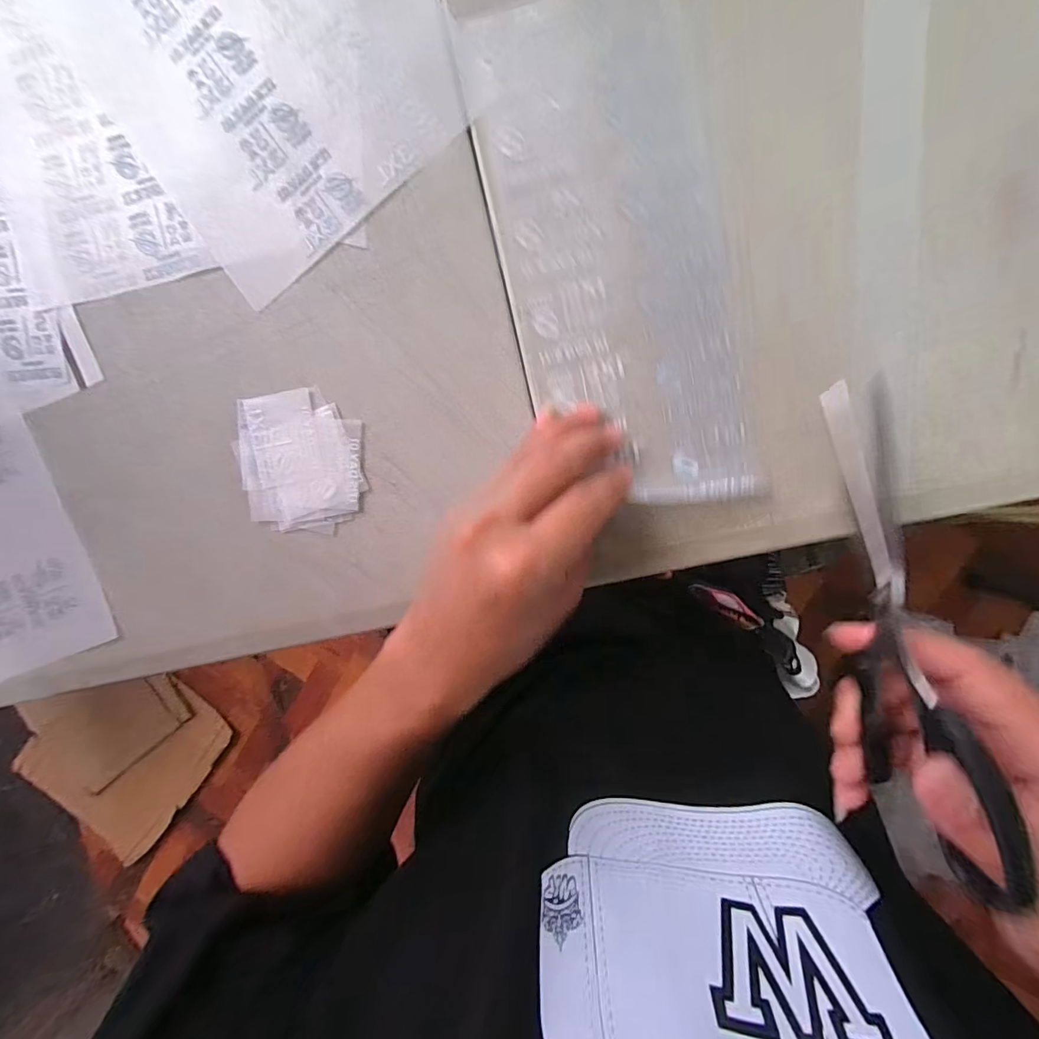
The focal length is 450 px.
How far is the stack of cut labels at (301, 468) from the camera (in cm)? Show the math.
Opposite edges: (302, 387), (301, 530)
Real size ≈ 8.4 cm
Size in the image = sqrt((302 - 301)^2 + (530 - 387)^2) = 143 px
Depth = focal length * real size / size in the image = 450 * 8.4 / 143 = 26.4 cm
